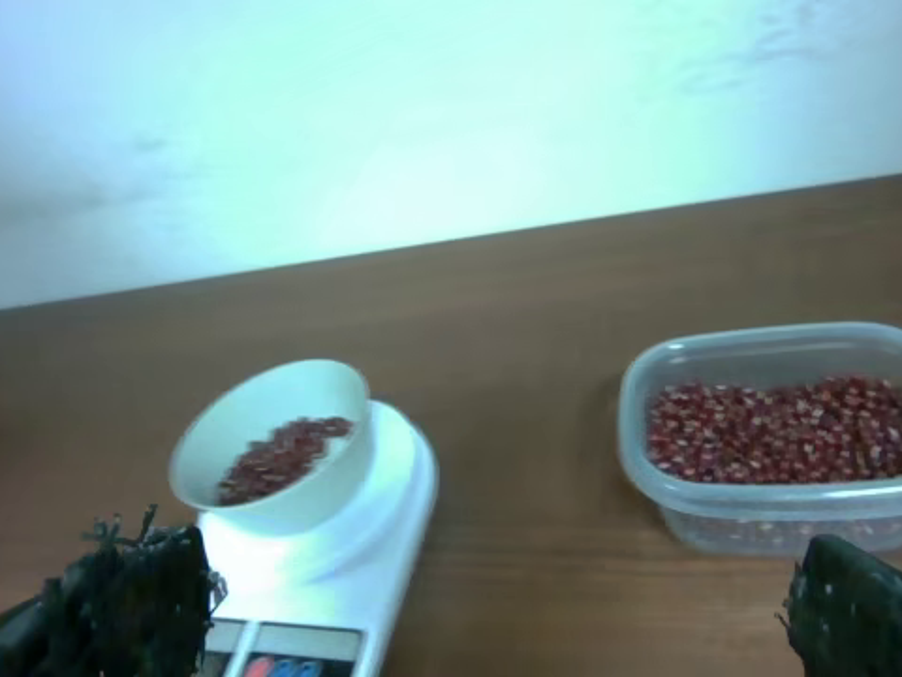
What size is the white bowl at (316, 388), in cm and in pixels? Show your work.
Real size ≈ 12.1 cm
Edge pixels: (175, 447), (371, 447)
Size in the image = 371 - 175 = 196 px
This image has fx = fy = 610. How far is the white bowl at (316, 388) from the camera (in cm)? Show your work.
Distance from the camera = focal length · real size / size in the image = 610 · 12.1 / 196 = 37.7 cm
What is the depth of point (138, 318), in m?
0.730
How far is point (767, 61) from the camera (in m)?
0.544
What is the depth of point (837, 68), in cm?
53.8
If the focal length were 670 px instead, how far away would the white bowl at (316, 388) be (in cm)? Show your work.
Distance from the camera = focal length · real size / size in the image = 670 · 12.1 / 196 = 41.4 cm
